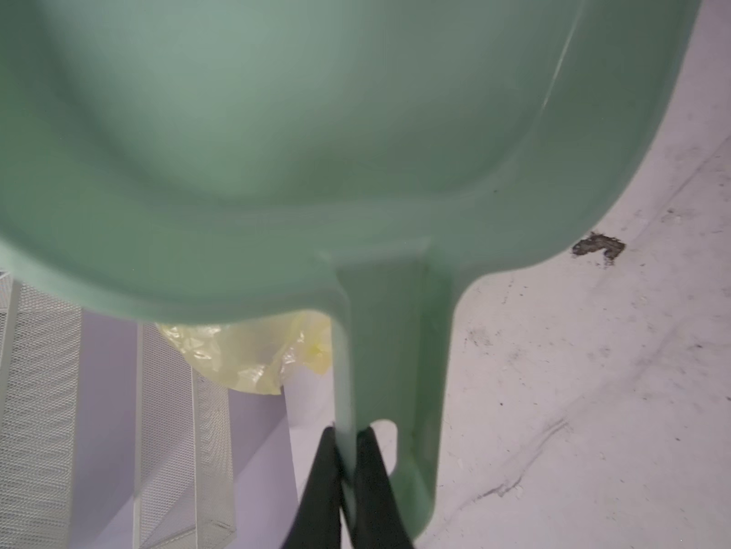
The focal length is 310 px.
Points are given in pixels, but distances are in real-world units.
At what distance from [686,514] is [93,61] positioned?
35.0cm

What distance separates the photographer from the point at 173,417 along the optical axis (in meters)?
0.47

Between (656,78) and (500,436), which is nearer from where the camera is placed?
(656,78)

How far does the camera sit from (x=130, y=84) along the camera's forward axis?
0.202 feet

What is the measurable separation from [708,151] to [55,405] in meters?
0.60

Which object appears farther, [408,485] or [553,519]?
[553,519]

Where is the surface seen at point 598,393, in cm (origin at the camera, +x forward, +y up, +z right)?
(24.3, -8.4, 17.6)

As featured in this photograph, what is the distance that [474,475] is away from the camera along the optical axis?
0.31 m

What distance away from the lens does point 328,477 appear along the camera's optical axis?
0.07 metres

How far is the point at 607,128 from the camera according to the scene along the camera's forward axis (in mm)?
85

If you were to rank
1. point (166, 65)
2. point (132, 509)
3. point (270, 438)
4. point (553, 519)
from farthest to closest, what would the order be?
point (270, 438)
point (132, 509)
point (553, 519)
point (166, 65)

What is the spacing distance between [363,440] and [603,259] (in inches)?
9.85

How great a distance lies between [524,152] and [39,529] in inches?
18.94

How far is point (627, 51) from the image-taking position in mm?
82

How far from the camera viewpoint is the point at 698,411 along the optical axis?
0.680 ft

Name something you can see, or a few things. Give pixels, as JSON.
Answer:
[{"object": "pale green dustpan", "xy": [251, 143]}]

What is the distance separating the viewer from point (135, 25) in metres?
0.06

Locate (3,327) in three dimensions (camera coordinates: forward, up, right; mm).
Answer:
(289, -49, -362)
